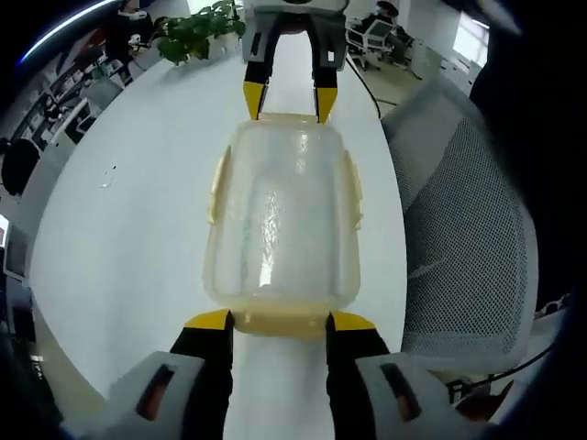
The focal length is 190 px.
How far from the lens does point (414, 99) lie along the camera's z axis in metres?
0.250

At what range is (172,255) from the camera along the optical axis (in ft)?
0.751

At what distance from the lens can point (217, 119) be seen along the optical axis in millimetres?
343

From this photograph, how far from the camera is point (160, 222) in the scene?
0.822 feet

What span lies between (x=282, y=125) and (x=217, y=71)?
1.860 ft

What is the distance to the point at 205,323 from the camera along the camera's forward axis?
0.286 feet

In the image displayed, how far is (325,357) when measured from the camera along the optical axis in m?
0.174

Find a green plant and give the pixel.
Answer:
(188, 32)

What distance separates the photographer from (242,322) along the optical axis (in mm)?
107

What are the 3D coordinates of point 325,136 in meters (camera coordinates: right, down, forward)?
(0.037, -0.088, 0.184)

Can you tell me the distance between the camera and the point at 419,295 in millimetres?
202

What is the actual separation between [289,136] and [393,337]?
0.835 ft

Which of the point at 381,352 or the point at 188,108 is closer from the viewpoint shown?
the point at 381,352

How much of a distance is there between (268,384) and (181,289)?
0.518ft

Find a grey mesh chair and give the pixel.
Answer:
(463, 229)

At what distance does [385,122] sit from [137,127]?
0.647 metres

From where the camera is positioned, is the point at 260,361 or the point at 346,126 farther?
the point at 346,126

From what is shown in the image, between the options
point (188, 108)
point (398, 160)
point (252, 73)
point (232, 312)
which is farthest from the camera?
point (188, 108)

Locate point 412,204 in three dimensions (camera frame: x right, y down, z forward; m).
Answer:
(0.196, -0.027, 0.263)
